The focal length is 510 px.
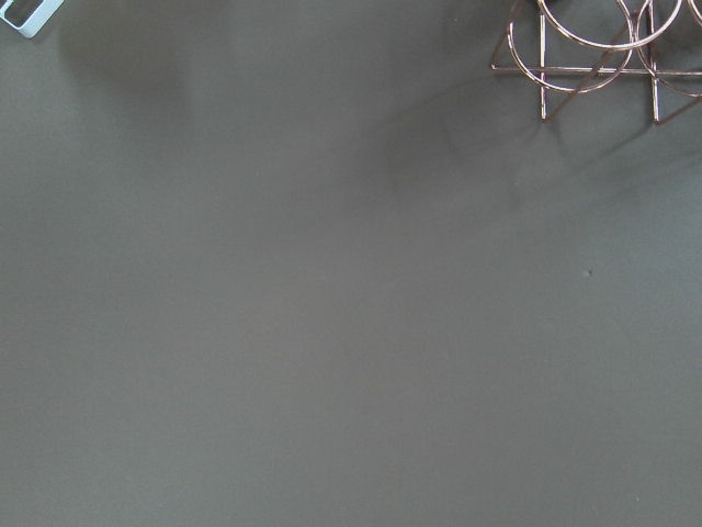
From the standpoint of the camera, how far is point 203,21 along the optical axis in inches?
16.78

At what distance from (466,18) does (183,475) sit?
429 millimetres

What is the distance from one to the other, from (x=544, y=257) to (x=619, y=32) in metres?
0.194

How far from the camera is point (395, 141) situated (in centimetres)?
41.1

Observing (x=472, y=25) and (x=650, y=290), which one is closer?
(x=650, y=290)

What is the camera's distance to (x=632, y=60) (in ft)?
1.350

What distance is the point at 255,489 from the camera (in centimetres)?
38.9

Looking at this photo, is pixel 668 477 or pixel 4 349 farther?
pixel 4 349

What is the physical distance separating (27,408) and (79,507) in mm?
87

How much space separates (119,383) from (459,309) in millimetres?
272

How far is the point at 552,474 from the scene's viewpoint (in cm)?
38.2

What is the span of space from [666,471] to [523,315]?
15.5 cm

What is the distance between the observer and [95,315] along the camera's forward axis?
405 millimetres

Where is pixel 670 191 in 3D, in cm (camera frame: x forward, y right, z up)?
(39.9, 25.0, 5.9)

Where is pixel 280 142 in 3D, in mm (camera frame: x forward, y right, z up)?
(414, -58, 101)

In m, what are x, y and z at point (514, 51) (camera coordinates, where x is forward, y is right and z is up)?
(0.402, 0.129, 0.170)

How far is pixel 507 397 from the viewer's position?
1.274ft

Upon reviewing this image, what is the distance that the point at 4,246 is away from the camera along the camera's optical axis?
0.414 m

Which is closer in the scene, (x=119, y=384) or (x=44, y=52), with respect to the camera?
(x=119, y=384)

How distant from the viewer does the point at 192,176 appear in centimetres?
41.4

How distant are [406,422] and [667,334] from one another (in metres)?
0.210
